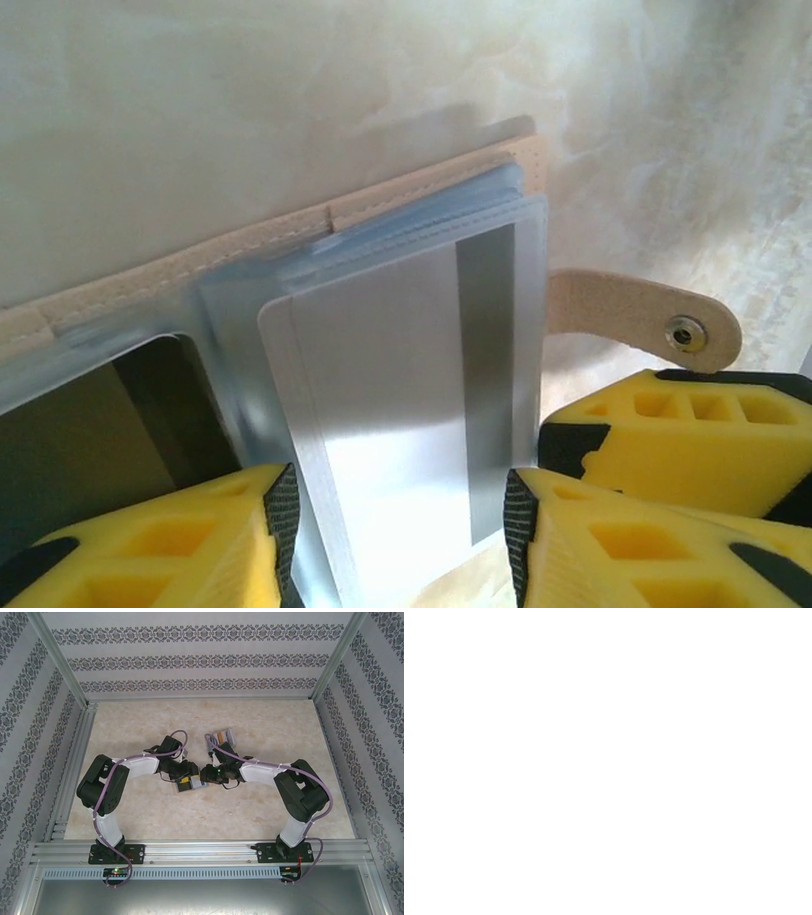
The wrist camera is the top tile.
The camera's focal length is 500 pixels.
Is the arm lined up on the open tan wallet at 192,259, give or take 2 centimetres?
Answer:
nope
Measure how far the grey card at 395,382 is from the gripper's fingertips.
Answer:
Looks like 0.02 metres.
